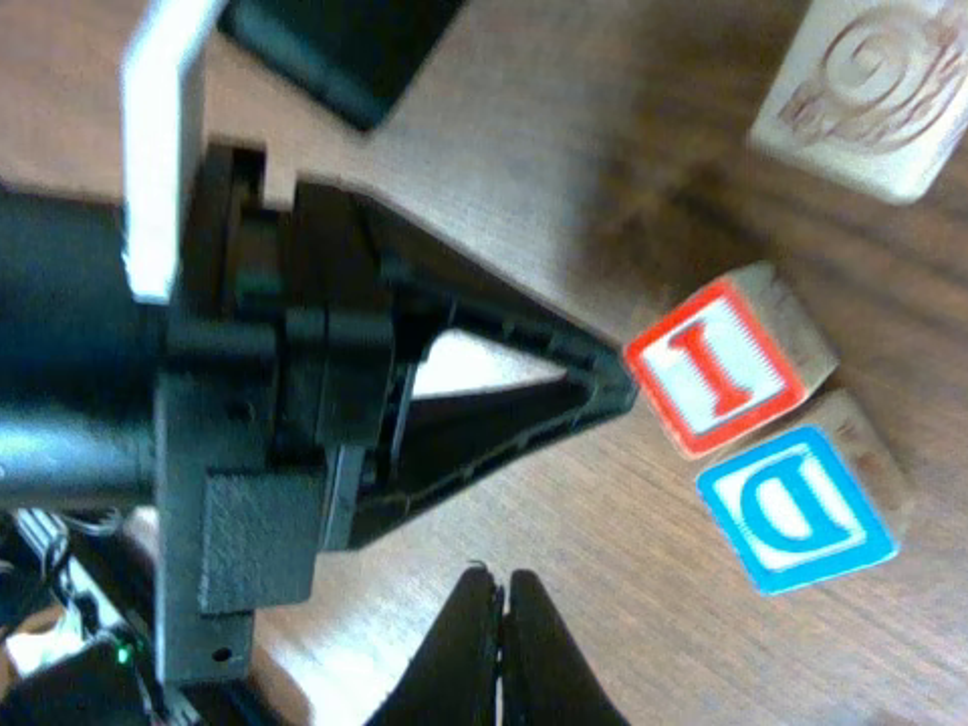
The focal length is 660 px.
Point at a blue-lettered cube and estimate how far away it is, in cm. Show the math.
Location: (795, 519)
Edges: (737, 548), (890, 458)
Apparent span = sqrt((890 - 737)**2 + (548 - 458)**2) = 178 px
Real span ~ 3.8 cm
Distance = focal length * real span / apparent span = 660 * 3.8 / 178 = 14.1 cm
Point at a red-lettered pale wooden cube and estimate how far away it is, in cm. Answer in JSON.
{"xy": [724, 368], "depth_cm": 13.3}
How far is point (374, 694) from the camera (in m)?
0.289
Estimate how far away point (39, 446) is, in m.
0.097
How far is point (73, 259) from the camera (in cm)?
9.8
